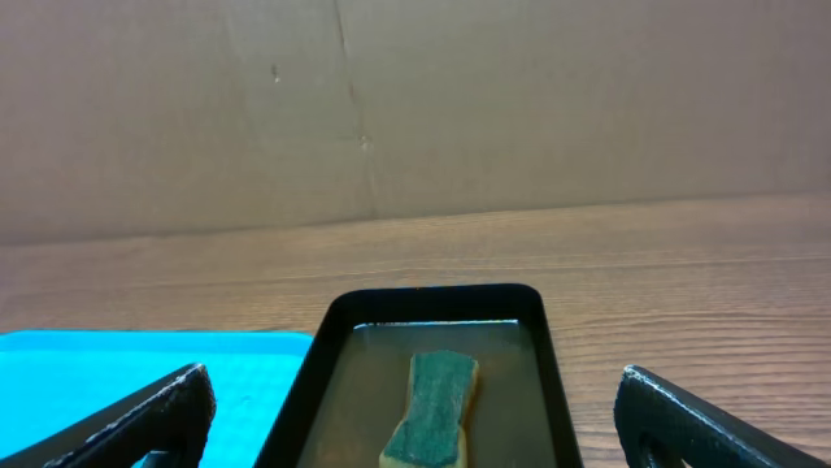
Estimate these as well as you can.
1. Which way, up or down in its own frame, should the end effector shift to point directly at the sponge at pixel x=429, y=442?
down
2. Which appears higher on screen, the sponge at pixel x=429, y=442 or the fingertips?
the fingertips
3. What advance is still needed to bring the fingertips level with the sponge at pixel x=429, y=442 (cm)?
11 centimeters
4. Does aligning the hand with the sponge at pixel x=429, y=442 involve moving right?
yes
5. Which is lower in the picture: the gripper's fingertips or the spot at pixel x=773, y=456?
the spot at pixel x=773, y=456
